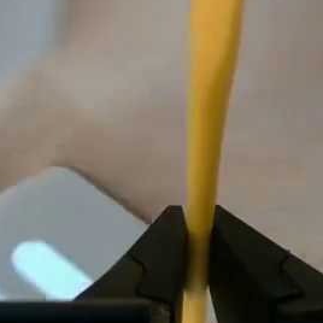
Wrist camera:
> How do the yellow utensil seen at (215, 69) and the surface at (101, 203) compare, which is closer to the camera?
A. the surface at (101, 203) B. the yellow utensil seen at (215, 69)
B
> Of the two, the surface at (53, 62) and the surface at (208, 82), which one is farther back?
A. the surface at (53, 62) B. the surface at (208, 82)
A
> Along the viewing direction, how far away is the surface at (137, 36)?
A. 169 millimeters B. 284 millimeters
A
